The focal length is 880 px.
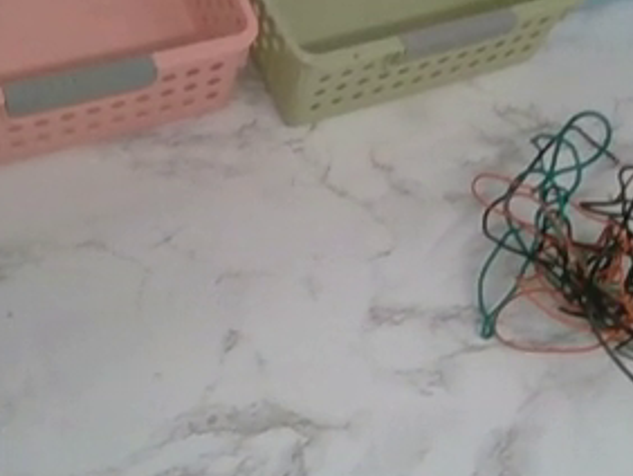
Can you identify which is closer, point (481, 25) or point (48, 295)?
point (48, 295)

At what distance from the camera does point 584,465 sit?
49.1cm

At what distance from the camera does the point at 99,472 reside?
0.449 m

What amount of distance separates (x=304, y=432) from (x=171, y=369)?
7.8cm

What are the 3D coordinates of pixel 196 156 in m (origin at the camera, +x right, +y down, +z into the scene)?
(-0.074, -0.051, 0.541)

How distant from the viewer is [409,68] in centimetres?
54.6

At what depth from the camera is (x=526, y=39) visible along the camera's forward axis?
0.582 meters

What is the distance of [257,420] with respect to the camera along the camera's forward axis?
0.474 metres

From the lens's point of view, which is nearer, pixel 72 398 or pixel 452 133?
pixel 72 398

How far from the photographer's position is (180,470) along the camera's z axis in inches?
17.95

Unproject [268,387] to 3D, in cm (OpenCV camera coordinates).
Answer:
(-2.6, 7.9, 48.2)

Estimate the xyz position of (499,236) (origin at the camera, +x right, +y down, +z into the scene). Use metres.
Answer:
(0.114, -0.001, 0.549)

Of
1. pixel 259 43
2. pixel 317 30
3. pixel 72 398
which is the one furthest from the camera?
pixel 317 30

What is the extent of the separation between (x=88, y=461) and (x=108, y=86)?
19.1 centimetres

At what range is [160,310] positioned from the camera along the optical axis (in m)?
0.492

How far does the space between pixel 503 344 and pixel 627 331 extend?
6.9 cm

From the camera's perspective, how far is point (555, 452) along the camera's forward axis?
0.492m

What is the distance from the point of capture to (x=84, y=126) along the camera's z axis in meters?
0.508

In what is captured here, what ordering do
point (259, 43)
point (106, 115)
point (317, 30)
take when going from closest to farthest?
1. point (106, 115)
2. point (259, 43)
3. point (317, 30)

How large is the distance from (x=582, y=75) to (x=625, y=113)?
4.1cm

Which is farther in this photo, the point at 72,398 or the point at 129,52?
the point at 129,52

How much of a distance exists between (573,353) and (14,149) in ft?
1.134

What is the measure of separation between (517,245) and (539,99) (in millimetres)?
120
